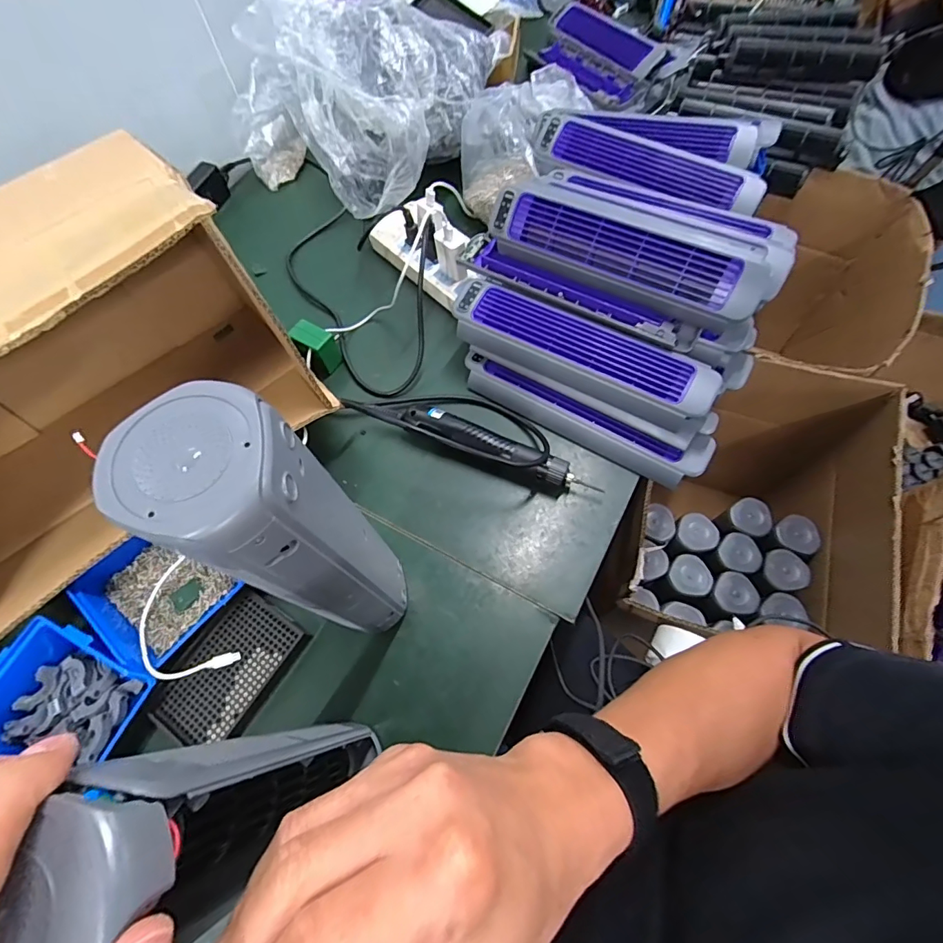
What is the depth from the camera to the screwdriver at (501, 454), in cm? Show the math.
Edges: (401, 409), (599, 493)
Actual size across the view ≈ 24.1 cm
Size in the image = √((599 - 401)² + (493 - 409)²) = 215 px
Focal length ≈ 470 px
Depth = focal length · actual size / size in the image = 470 · 24.1 / 215 = 52.7 cm
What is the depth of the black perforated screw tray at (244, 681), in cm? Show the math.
Edges: (278, 608), (172, 735)
Actual size across the view ≈ 15.8 cm
Size in the image = √((278 - 172)² + (735 - 608)²) = 165 px
Depth = focal length · actual size / size in the image = 470 · 15.8 / 165 = 45.0 cm
